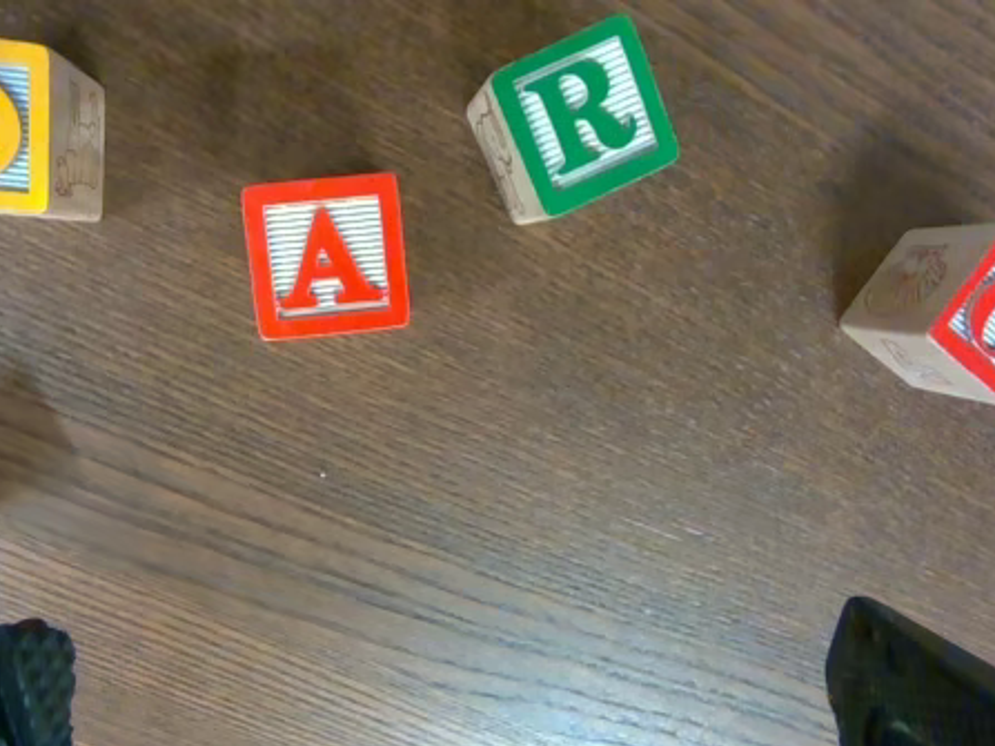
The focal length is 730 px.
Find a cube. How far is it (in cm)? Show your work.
Position in the image: (568, 121)
Opposite edges: (539, 53), (605, 192)
Size in the image = √((605 - 539)² + (192 - 53)²) = 154 px
Actual size ≈ 2.9 cm
Distance from the camera = focal length · actual size / size in the image = 730 · 2.9 / 154 = 13.7 cm
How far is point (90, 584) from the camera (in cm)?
17.9
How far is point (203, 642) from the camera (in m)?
0.185
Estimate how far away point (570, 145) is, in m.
0.141
